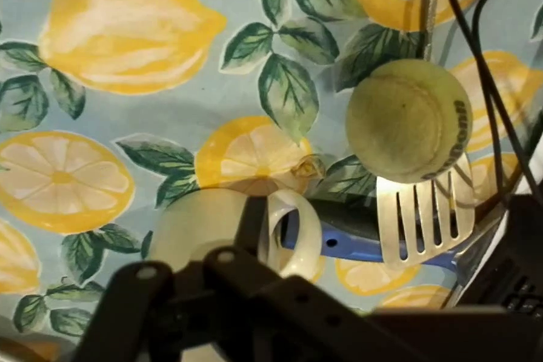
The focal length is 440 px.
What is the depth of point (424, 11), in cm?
24.3
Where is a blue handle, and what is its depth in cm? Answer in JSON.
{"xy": [351, 245], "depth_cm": 28.5}
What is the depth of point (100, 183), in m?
0.27
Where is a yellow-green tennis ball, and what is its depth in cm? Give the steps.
Pixel: (409, 121)
Edge pixels: (349, 100), (468, 140)
Size in the image = sqrt((468 - 349)^2 + (140 - 100)^2) = 126 px
True size ≈ 6.2 cm
Distance from the camera = focal length * true size / size in the image = 440 * 6.2 / 126 = 21.7 cm
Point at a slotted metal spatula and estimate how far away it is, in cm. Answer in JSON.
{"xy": [425, 222], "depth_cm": 29.1}
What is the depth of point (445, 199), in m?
0.29
